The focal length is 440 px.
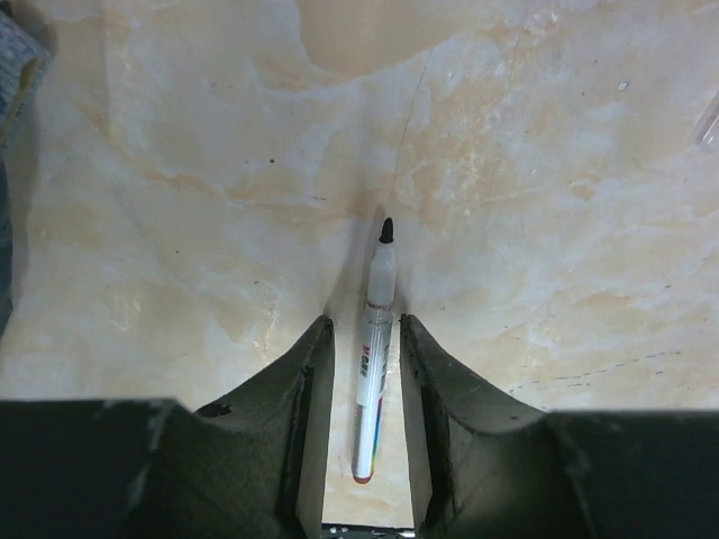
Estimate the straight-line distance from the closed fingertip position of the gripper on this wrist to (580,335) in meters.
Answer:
0.081

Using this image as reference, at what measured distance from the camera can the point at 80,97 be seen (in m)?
0.102

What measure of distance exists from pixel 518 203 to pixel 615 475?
106mm

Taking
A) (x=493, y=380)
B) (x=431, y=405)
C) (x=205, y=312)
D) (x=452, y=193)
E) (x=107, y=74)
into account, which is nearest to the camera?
(x=431, y=405)

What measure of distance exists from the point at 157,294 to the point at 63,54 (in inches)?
2.75

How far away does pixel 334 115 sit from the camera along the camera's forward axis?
109mm

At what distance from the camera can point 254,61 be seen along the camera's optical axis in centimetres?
10.0

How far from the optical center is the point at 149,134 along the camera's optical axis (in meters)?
0.108

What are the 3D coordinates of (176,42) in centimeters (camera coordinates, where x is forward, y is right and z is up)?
(9.7, -4.2, 5.1)

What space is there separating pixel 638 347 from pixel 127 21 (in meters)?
0.194

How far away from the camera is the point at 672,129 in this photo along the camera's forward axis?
0.117 metres

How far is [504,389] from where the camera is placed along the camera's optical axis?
0.179 meters

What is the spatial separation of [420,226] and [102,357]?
120 mm

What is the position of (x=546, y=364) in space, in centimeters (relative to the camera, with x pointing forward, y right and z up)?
(17.2, 7.1, -3.7)

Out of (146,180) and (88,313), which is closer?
(146,180)

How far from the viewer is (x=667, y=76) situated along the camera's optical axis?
0.354 ft

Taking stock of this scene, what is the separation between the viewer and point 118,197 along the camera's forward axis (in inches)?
4.64

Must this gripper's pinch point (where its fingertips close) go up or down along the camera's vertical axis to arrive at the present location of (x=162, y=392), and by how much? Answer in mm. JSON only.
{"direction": "down", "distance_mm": 28}

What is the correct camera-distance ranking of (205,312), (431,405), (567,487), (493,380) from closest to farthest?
(567,487) → (431,405) → (205,312) → (493,380)

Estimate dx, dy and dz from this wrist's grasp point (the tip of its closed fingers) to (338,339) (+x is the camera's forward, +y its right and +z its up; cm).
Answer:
(0.7, -1.0, -0.5)

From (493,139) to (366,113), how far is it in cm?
3.4

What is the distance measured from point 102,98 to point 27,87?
1.5 cm

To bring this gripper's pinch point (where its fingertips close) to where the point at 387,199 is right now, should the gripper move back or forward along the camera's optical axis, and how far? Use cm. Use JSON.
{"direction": "back", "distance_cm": 2.6}

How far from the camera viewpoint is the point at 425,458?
78 mm

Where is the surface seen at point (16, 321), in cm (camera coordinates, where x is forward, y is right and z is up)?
(14.1, -11.4, -1.7)

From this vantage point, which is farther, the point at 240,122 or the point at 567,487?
the point at 240,122

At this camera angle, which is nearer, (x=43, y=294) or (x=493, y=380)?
(x=43, y=294)
